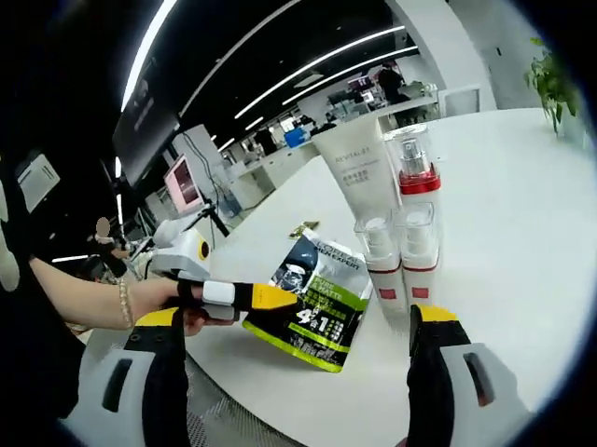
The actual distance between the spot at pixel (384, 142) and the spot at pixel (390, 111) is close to one hundred four inches.
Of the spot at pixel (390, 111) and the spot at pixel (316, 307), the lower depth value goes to the spot at pixel (316, 307).
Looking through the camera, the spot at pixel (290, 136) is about one hundred seven inches away.
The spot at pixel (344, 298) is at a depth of eight inches.
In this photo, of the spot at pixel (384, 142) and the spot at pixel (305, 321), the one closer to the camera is the spot at pixel (384, 142).
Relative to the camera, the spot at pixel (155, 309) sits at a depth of seven inches.
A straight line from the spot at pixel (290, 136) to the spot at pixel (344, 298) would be one hundred thirteen inches long.
